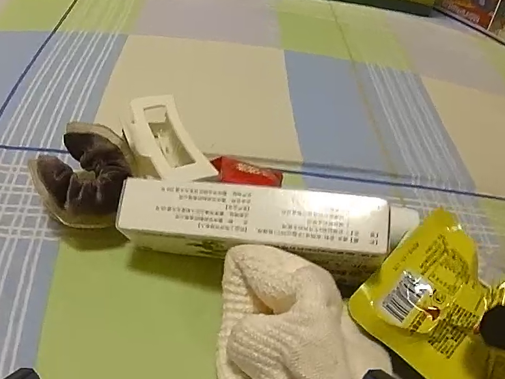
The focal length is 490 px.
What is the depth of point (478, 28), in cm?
57.1
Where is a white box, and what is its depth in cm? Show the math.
Position in the image: (191, 219)
Edges: (118, 211), (389, 244)
Span in the image = sqrt((389 - 118)^2 + (244 - 211)^2) = 273 px
Physical span ≈ 12.5 cm
Depth = focal length * physical span / span in the image = 490 * 12.5 / 273 = 22.4 cm
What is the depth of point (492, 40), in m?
0.56
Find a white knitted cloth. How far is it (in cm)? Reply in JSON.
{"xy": [292, 363], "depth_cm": 17.5}
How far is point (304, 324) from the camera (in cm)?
17.6
